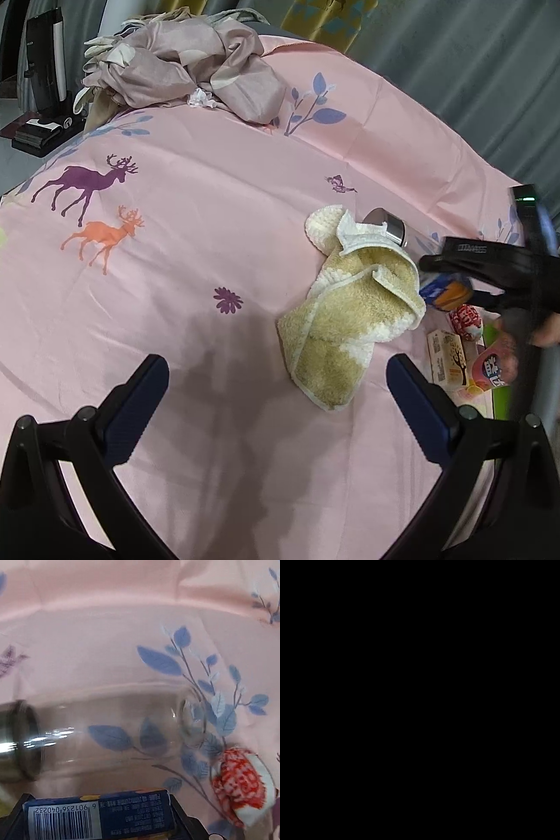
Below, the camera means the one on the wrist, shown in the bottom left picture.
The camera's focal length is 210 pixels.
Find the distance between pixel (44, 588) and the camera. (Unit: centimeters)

~30.3 centimeters

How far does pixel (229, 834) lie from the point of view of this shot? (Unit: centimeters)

~14.9 centimeters

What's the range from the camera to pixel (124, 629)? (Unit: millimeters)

~280 millimeters

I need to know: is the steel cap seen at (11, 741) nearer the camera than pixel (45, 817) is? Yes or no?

no

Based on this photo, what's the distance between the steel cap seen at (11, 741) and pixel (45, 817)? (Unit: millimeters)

~61 millimeters

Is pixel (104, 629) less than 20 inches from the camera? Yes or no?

yes

